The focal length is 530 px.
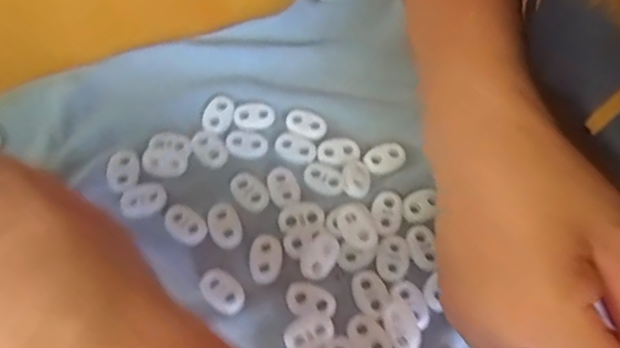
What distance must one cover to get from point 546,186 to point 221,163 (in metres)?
0.156

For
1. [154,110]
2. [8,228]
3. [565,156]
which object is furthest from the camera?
[154,110]

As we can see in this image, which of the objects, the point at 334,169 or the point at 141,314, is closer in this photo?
the point at 141,314

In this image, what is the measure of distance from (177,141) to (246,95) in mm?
46

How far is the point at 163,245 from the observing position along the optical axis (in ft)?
0.832

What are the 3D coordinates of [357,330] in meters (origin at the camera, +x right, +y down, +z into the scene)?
(0.021, 0.070, 0.235)

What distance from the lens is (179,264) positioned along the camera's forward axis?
0.820ft

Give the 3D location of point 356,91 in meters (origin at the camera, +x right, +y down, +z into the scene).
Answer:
(0.026, -0.046, 0.295)

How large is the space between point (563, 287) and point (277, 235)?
13.0cm

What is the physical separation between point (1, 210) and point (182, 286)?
9.2cm

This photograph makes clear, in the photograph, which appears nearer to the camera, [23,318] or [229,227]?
[23,318]

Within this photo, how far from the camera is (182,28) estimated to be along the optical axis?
0.404m

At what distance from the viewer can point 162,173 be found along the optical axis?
268 millimetres

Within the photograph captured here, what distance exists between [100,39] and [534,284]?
413mm

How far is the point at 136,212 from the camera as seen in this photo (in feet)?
0.851

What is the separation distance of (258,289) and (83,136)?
126mm

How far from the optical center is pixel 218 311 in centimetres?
23.9

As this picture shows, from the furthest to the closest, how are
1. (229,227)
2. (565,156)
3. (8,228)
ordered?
1. (229,227)
2. (565,156)
3. (8,228)

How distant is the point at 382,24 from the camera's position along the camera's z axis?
31.3 centimetres

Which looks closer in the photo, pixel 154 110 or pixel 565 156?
pixel 565 156

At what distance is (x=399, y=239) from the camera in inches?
9.98

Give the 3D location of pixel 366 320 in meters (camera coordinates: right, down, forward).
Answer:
(0.026, 0.066, 0.237)

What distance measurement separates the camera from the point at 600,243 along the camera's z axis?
0.586 feet
